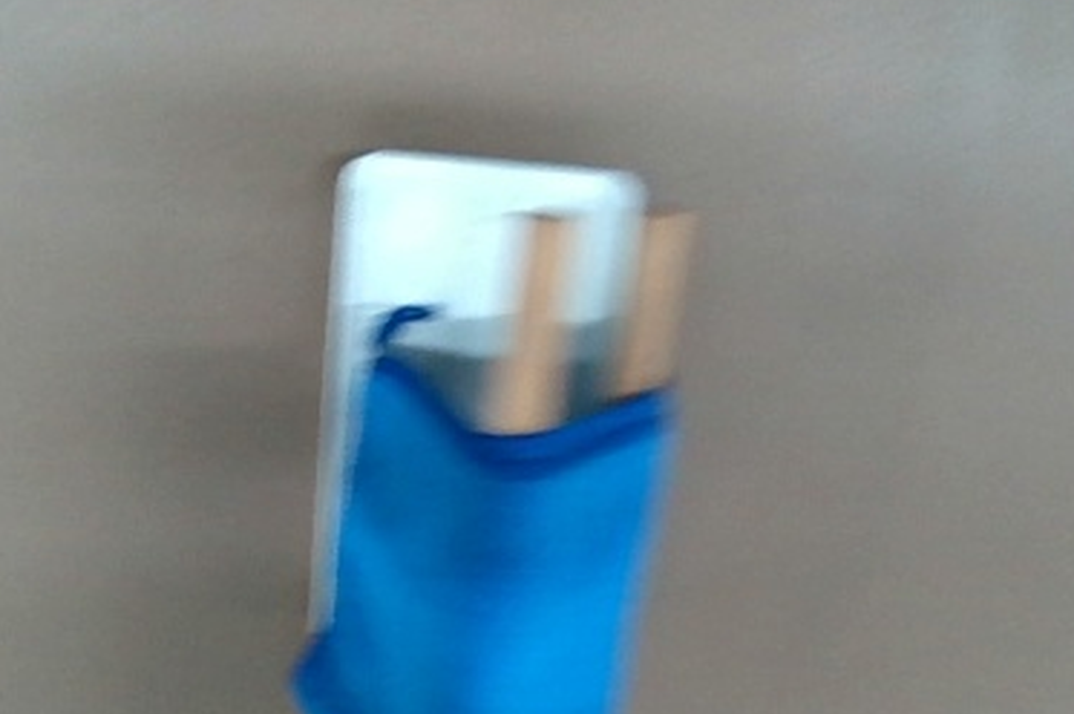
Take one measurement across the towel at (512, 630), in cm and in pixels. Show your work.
Actual size ~ 9.9 cm
Edges: (334, 588), (628, 658)
Apparent size = sqrt((628 - 334)**2 + (658 - 588)**2) = 302 px
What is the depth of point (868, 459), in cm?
48.1
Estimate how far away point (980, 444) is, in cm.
49.3
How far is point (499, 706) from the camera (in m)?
0.317
